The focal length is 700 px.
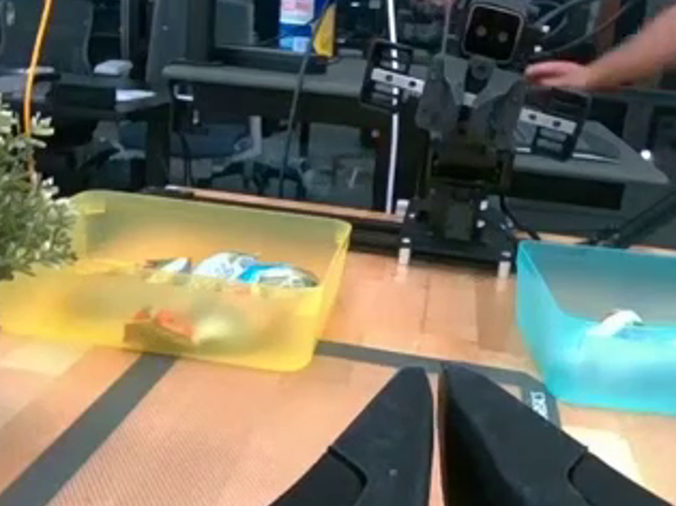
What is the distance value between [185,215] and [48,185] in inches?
10.22

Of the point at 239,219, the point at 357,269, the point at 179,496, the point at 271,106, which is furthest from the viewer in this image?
the point at 271,106

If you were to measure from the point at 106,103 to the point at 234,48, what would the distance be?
2.756ft

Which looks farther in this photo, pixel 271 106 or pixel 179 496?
pixel 271 106

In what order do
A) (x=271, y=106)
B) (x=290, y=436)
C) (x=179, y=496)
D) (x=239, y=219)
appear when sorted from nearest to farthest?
(x=179, y=496), (x=290, y=436), (x=239, y=219), (x=271, y=106)

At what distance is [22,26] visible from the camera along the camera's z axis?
282.4 cm

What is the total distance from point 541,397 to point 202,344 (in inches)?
9.55

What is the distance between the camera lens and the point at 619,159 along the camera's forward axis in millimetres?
1094

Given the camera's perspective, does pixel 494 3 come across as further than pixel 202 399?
Yes

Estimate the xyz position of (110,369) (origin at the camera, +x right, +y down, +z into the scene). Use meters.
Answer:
(-0.155, 0.080, 0.473)

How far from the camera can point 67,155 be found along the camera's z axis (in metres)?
1.91

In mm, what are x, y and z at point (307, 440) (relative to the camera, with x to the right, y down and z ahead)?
(-18, 113, 414)

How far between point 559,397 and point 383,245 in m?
0.32

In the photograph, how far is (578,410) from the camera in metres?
0.47

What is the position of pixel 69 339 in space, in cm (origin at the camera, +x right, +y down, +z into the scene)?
(-19.5, 6.3, 50.7)

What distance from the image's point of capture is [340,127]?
42.42 inches

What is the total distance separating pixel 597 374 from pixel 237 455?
0.815ft

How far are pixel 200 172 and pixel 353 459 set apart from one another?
119.5 cm

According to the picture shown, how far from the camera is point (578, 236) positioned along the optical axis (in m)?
0.95

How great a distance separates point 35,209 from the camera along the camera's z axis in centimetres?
37.4

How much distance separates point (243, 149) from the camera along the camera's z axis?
120.6 cm

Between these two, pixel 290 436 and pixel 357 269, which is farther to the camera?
pixel 357 269

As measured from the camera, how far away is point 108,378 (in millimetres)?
464
